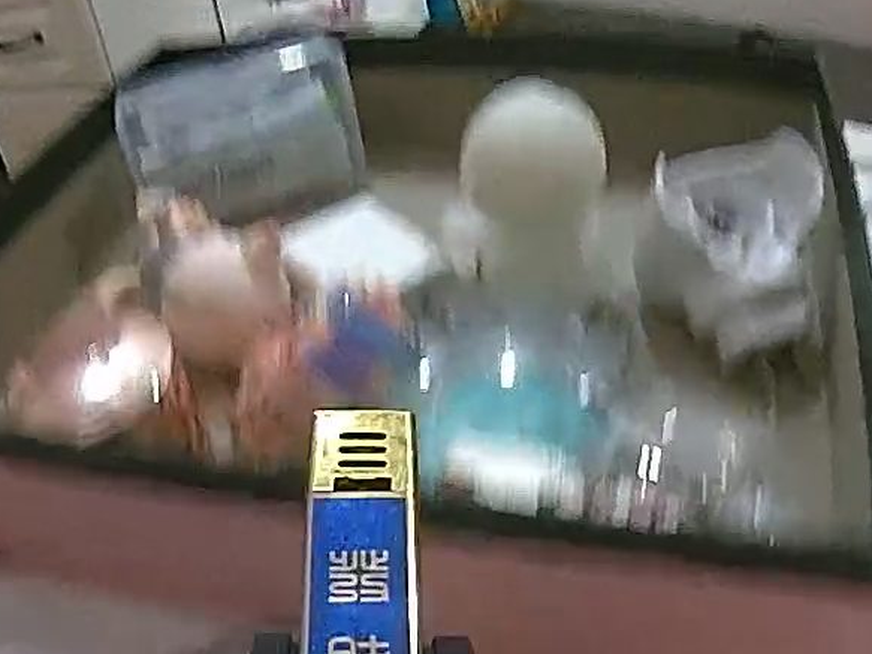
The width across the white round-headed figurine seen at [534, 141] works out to 0.040 meters.
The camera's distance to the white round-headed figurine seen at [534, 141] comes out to 0.244 meters.
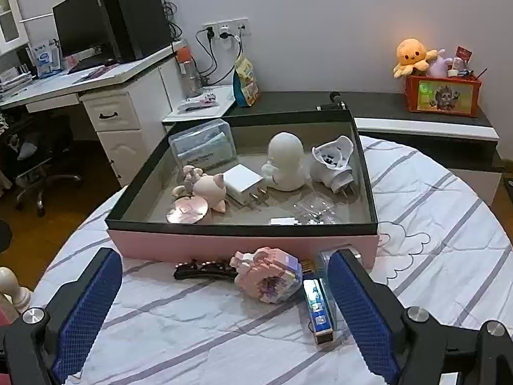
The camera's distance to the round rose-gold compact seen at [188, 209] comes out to 0.313 meters.
